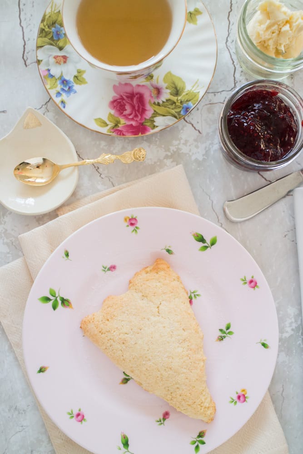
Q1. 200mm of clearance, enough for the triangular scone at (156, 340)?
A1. yes

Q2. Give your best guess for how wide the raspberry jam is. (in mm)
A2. A gripper closing on the raspberry jam needs an opening of about 58mm.

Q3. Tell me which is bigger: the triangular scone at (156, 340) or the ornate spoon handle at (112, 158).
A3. Between the triangular scone at (156, 340) and the ornate spoon handle at (112, 158), the physically larger object is the triangular scone.

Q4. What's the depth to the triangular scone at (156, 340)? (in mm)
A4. The z-distance from the camera to the triangular scone at (156, 340) is 438mm.

